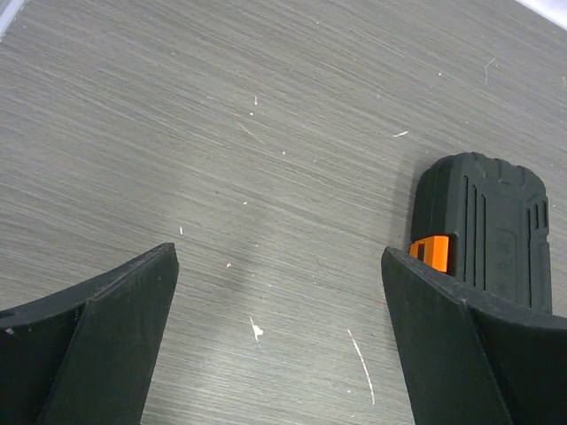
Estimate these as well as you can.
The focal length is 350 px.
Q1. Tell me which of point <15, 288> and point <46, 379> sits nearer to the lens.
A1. point <46, 379>

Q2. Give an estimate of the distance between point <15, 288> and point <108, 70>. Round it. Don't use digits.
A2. twenty-two centimetres

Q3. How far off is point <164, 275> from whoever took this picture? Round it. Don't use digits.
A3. thirteen centimetres

